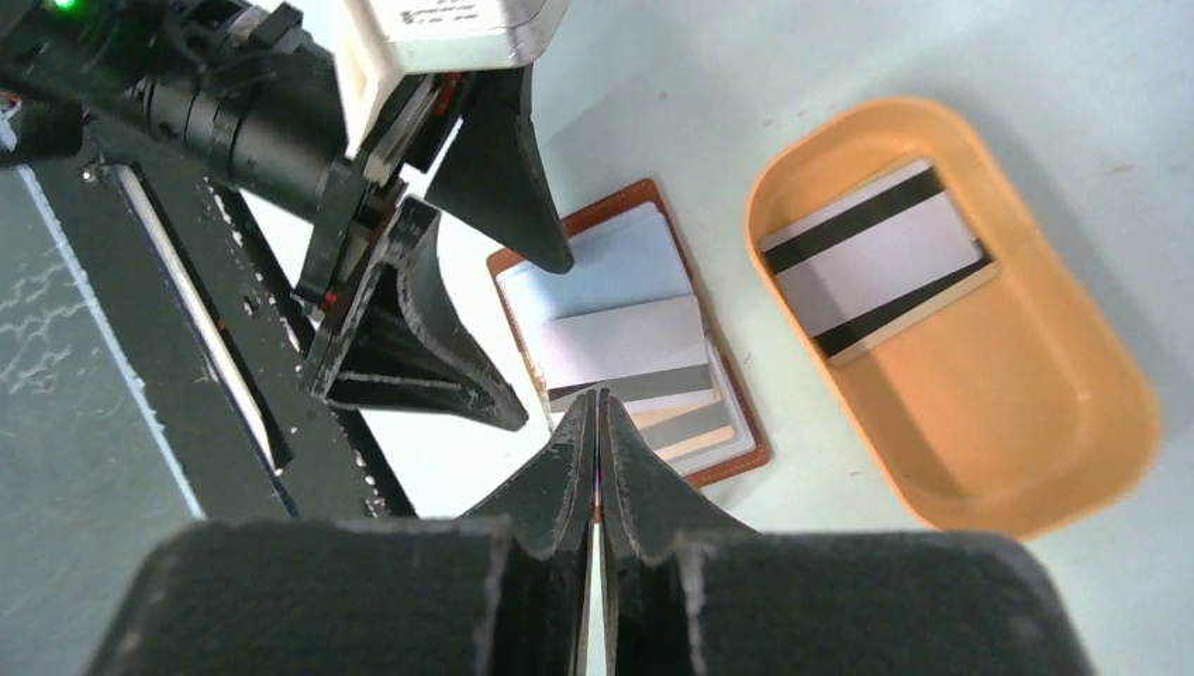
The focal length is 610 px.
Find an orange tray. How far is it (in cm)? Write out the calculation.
Position in the image: (1001, 407)
Edge pixels: (817, 131), (1075, 517)
Size in pixels = sqrt((1075 - 817)^2 + (517 - 131)^2) = 464 px
Actual size ≈ 19.0 cm
Depth = focal length * actual size / size in pixels = 610 * 19.0 / 464 = 25.0 cm
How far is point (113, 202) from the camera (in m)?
0.406
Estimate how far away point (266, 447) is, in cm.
37.8
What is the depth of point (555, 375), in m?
0.322
